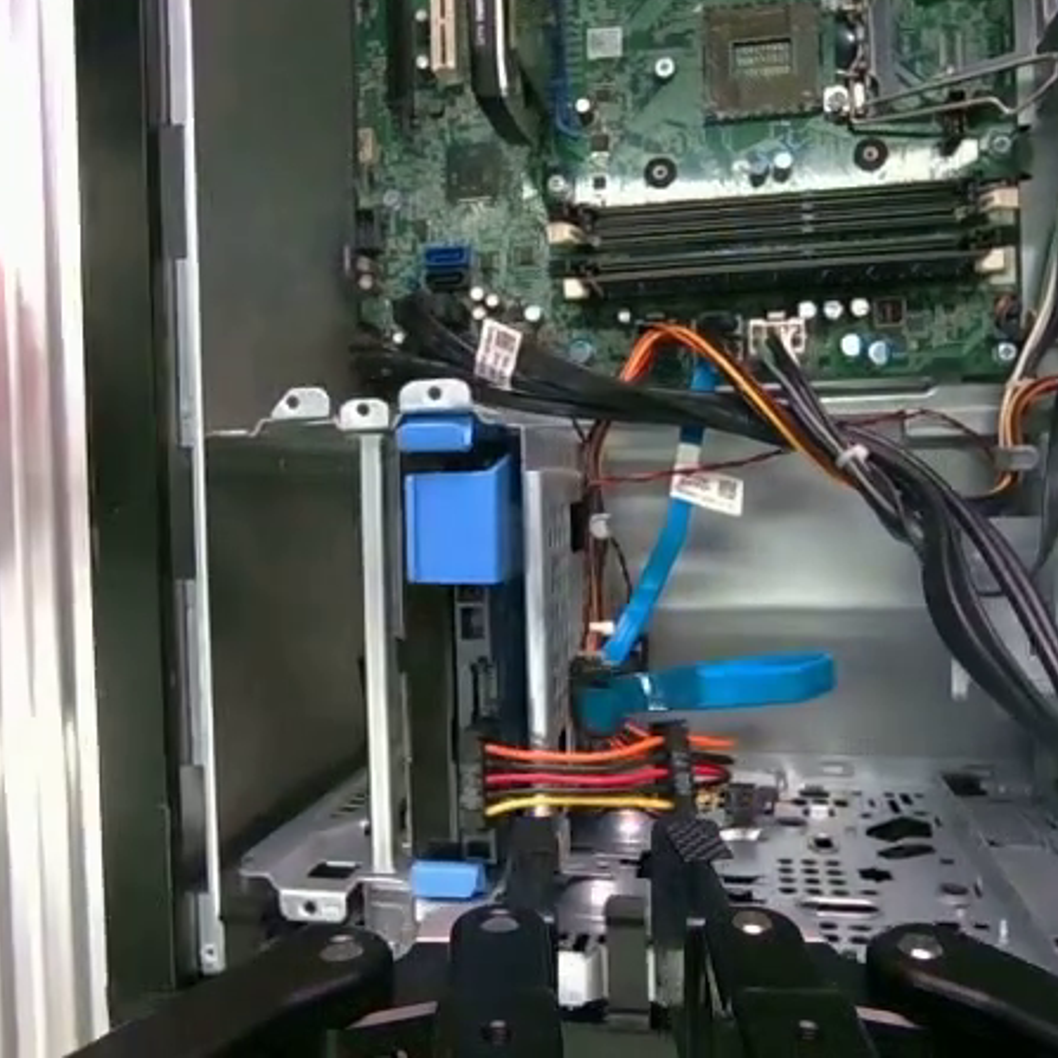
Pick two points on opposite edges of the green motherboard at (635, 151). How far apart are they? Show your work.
Actual size: about 24.6 cm
Edge pixels: (358, 151), (1023, 151)
Apparent size = 1023 - 358 = 665 px
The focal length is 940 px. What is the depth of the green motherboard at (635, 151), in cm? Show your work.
Depth = focal length * actual size / apparent size = 940 * 24.6 / 665 = 34.8 cm
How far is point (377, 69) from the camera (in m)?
0.371
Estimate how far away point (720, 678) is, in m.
0.248
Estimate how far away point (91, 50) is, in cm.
22.0
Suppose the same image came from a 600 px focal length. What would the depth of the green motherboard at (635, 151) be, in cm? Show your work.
Depth = focal length * actual size / apparent size = 600 * 24.6 / 665 = 22.2 cm
